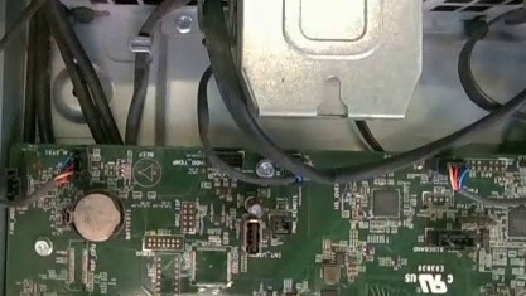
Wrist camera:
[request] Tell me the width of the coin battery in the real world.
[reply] approximately 0.8 inches
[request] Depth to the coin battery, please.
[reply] approximately 8.2 inches
